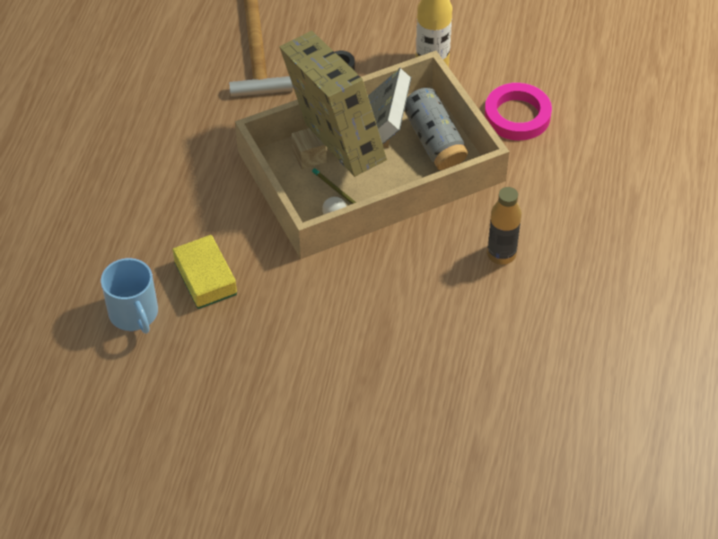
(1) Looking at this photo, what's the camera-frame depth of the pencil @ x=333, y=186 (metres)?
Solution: 2.56 m.
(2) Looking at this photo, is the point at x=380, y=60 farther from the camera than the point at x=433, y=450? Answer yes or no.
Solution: Yes.
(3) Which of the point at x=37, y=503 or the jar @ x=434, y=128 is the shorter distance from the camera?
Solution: The point at x=37, y=503.
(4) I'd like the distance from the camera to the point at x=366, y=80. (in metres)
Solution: 2.62 m.
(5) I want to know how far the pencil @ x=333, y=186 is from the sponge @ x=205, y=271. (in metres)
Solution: 0.28 m.
